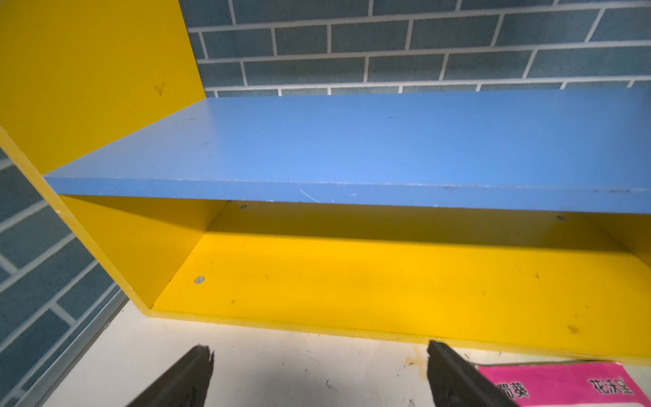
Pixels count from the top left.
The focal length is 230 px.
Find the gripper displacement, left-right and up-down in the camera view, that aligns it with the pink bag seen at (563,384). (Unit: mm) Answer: right: 176 millimeters, down: 84 millimeters
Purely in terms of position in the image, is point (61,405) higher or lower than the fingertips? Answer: lower
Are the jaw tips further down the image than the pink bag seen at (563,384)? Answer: no
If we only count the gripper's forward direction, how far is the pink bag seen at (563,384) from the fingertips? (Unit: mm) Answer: about 33 millimeters
